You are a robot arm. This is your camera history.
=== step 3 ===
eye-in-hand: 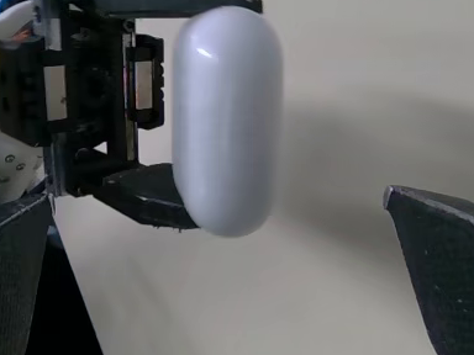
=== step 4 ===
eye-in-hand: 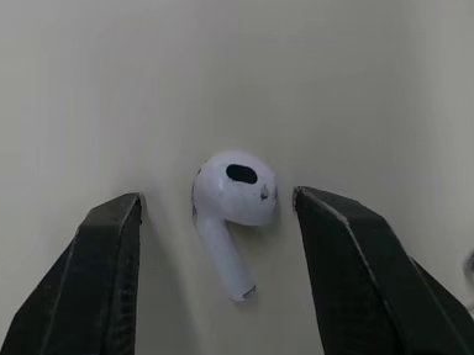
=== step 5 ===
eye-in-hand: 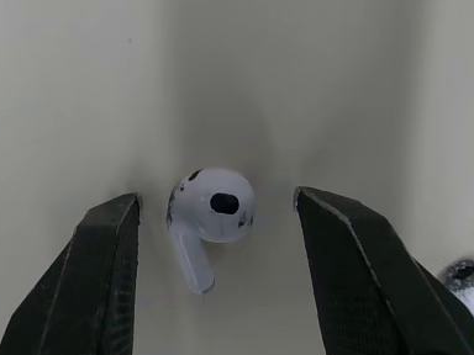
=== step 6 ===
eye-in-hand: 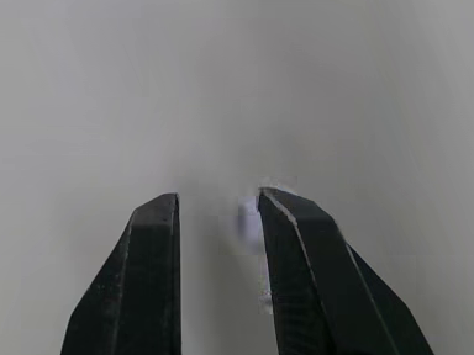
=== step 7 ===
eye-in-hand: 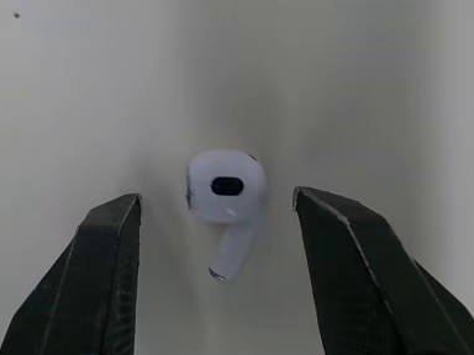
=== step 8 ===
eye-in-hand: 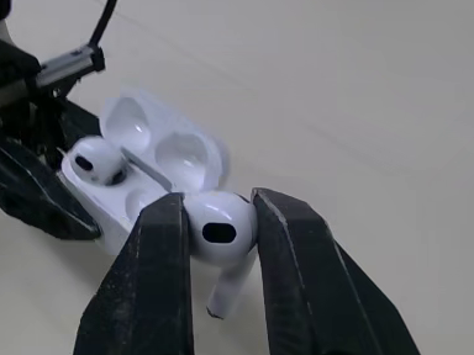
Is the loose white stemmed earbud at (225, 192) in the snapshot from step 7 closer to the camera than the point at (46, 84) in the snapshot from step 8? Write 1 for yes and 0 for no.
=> 1
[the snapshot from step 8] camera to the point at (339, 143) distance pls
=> ~369 mm
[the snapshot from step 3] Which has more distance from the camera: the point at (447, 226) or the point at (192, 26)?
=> The point at (192, 26)
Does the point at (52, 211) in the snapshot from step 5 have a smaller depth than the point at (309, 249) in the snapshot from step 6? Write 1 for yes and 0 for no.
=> 0
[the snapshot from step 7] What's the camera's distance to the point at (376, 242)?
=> ~74 mm
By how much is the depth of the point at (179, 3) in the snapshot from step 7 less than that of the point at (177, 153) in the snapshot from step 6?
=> 25 mm
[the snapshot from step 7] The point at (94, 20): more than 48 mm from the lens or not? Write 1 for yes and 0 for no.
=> 1
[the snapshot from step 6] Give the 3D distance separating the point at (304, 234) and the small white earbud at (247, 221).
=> ~38 mm
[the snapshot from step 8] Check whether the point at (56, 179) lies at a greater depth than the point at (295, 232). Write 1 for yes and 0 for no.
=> 1
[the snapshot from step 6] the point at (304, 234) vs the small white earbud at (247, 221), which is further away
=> The small white earbud at (247, 221)
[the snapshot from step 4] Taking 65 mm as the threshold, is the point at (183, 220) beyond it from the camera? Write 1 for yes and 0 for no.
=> 1
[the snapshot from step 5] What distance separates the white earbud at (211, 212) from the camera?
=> ~97 mm
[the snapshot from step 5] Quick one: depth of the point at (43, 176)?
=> ~97 mm
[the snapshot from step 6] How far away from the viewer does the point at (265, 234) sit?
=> ~97 mm
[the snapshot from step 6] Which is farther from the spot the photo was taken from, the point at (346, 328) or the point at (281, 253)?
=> The point at (281, 253)
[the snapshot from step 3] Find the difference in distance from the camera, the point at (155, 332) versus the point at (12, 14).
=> ~157 mm
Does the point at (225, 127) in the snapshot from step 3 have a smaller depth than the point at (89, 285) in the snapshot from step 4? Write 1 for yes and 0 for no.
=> 0
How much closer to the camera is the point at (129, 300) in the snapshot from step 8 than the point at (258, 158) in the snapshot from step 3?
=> 43 mm
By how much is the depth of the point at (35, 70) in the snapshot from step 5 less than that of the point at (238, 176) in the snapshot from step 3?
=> 20 mm
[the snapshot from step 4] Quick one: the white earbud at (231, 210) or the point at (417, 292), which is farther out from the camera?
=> The white earbud at (231, 210)
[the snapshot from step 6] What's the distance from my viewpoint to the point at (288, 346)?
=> ~79 mm
